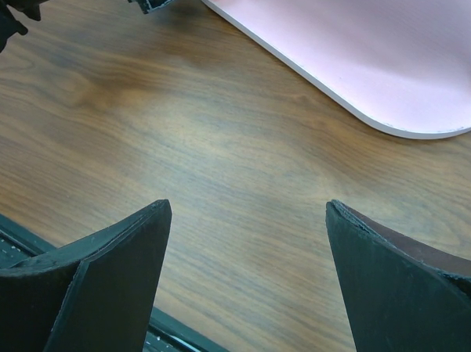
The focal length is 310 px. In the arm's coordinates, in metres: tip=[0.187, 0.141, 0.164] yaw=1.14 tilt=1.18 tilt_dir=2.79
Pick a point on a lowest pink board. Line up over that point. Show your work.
Lowest pink board: at (396, 47)
Going straight down, the gripper lands at: (278, 234)
Gap right in the image: about 0.121 m
Gap up in the image: about 0.170 m
Image right, in the arm's axes = (cos(yaw), sin(yaw)) = (cos(1.14), sin(1.14)) = (0.418, 0.909)
Image up, in the arm's axes = (-sin(yaw), cos(yaw)) = (-0.909, 0.418)
Move = gap right * image right + gap up * image up = 0.121 * (0.418, 0.909) + 0.170 * (-0.909, 0.418) = (-0.104, 0.181) m
Target = tip + move = (0.187, 0.141) + (-0.104, 0.181) = (0.083, 0.322) m
Distance to move = sqrt((-0.104)^2 + 0.181^2) = 0.209 m
Lined up before the move (within 0.02 m)? 0.209 >= 0.02, so no
